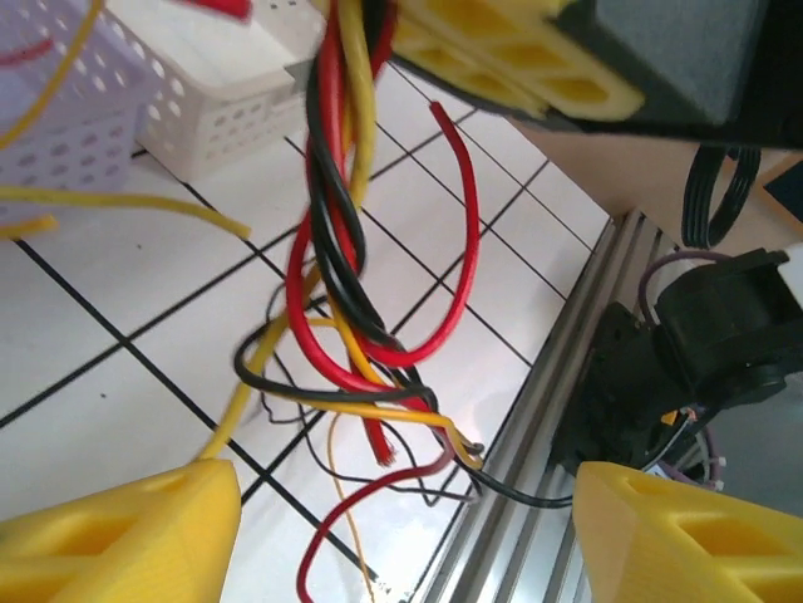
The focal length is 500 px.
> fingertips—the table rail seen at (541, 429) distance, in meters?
0.288 m
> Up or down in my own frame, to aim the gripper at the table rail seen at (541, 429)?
down
